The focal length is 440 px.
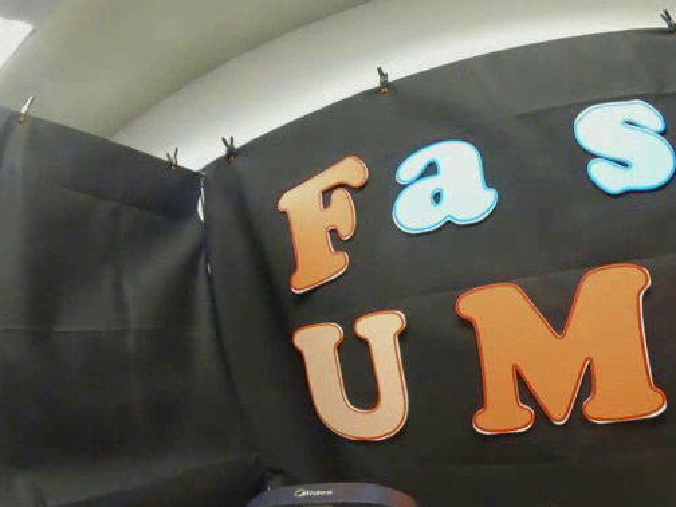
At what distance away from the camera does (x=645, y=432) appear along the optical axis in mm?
547

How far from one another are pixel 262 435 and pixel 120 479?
1.566ft

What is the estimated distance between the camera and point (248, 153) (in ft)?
4.842

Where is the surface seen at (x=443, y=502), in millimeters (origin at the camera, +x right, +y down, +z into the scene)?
(204, 596, 746)

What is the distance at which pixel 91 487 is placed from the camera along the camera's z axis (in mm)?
664

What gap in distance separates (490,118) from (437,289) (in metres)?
0.484

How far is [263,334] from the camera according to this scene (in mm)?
1185

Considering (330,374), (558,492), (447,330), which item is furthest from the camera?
(330,374)

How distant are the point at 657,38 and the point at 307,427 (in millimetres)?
1484

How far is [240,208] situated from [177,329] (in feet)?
1.581

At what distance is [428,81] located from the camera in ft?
3.625

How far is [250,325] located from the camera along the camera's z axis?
1.214 meters

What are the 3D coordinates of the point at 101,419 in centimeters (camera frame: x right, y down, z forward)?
(-54.6, 37.0, 78.1)

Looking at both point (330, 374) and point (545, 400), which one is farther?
point (330, 374)

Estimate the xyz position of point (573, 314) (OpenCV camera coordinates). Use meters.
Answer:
(0.429, 0.117, 0.692)

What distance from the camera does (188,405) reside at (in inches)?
40.02

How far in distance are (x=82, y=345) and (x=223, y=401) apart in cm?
46.6

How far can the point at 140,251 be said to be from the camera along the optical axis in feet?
3.617

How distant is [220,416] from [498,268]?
0.855 m

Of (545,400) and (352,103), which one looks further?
(352,103)

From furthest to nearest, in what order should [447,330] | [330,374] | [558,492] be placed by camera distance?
[330,374] → [447,330] → [558,492]

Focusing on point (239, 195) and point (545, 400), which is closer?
point (545, 400)

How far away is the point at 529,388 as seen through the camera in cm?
70.4
